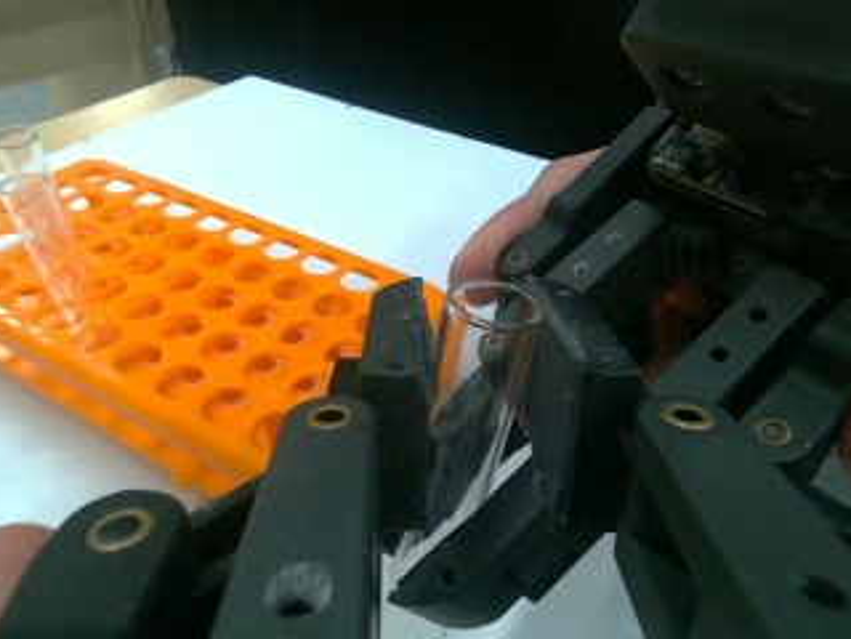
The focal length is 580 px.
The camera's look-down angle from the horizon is 41 deg.
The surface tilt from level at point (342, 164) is 0 deg.
